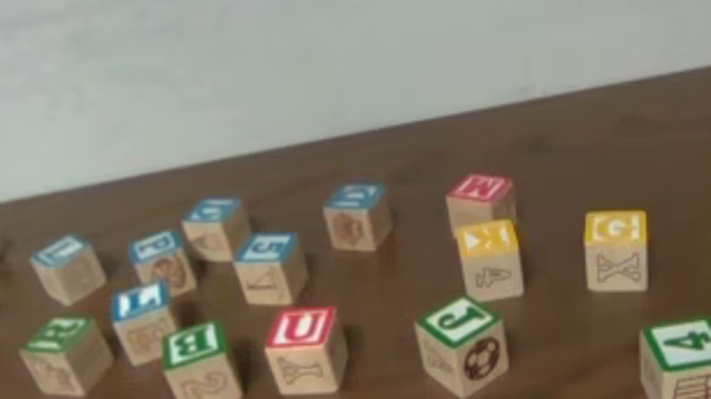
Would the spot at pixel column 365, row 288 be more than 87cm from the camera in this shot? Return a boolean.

false

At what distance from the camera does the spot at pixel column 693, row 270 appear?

38.3cm

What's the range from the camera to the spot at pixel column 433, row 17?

59.1cm

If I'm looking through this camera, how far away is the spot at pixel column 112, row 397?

39.4cm

